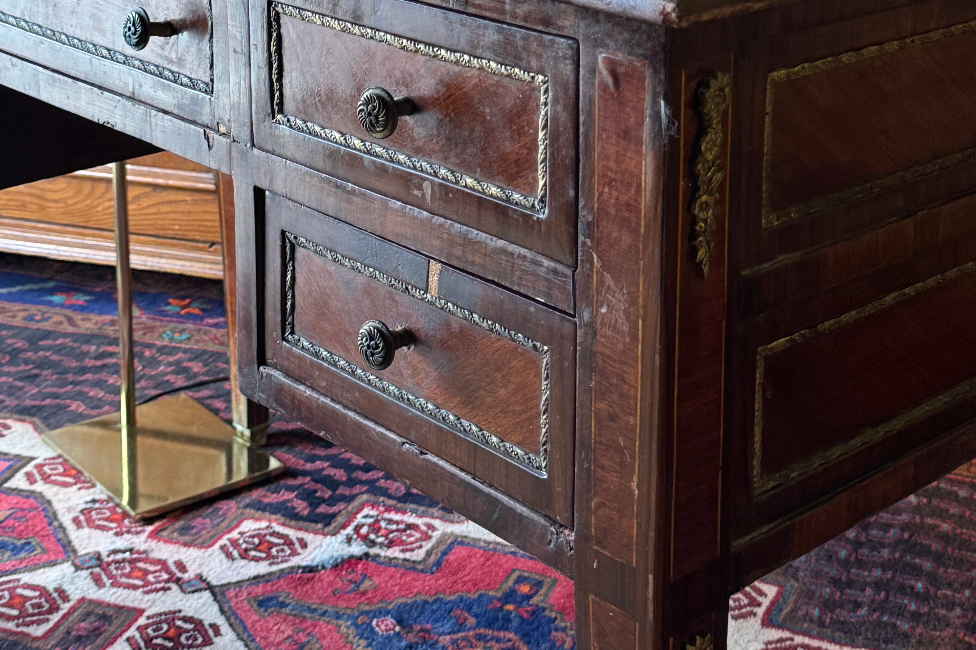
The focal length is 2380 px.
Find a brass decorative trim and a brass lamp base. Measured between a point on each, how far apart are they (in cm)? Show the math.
Brass decorative trim: pixel (397, 152), depth ~ 178.9 cm
Brass lamp base: pixel (163, 456), depth ~ 282.3 cm
Gap across the image ~ 53.2 cm
Depth gap = 282.3 - 178.9 = 103.4 cm
Distance = sqrt(gap across the image**2 + depth gap**2) = sqrt(53.2**2 + 103.4**2) = 116.3 cm
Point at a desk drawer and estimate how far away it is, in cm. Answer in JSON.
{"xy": [424, 351], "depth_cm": 180.9}
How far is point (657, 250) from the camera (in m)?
1.625
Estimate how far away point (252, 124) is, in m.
1.898
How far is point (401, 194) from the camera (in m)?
1.795
